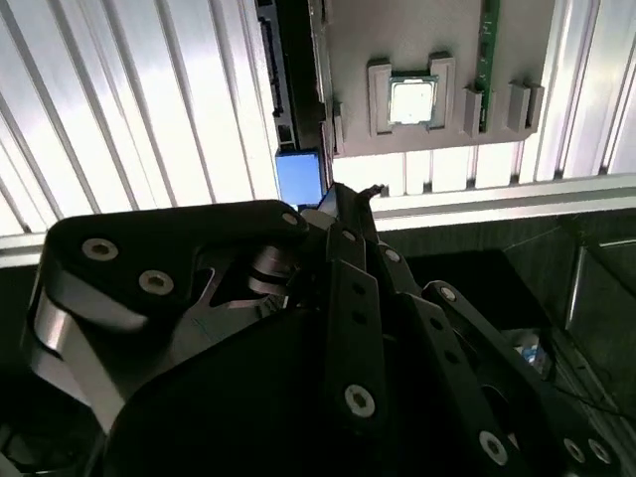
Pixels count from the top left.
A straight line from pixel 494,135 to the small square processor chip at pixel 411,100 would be 83 mm long.
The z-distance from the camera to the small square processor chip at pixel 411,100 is 302 mm.
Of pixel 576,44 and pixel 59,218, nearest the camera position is pixel 576,44.
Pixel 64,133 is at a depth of 341 mm.
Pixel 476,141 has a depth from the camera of 331 mm.
